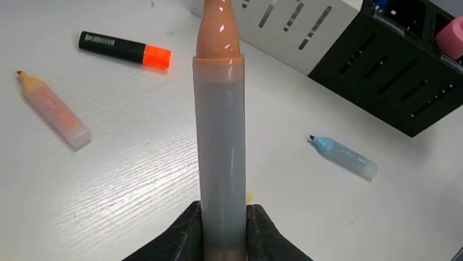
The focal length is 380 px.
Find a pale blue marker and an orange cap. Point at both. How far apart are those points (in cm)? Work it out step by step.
Pale blue marker: pixel (343, 156), depth ≈ 49.3 cm
Orange cap: pixel (157, 57), depth ≈ 44.8 cm
Offset in the image plane ≈ 26.1 cm
Depth offset = 49.3 - 44.8 = 4.5 cm
Total distance = √(offset in the image plane² + depth offset²) = √(26.1² + 4.5²) = 26.5 cm
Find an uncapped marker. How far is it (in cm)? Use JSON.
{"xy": [220, 154], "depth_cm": 10.5}
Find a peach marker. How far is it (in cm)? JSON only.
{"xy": [54, 109], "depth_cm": 38.0}
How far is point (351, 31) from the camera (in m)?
0.46
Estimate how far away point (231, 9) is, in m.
0.10
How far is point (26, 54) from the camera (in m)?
0.41
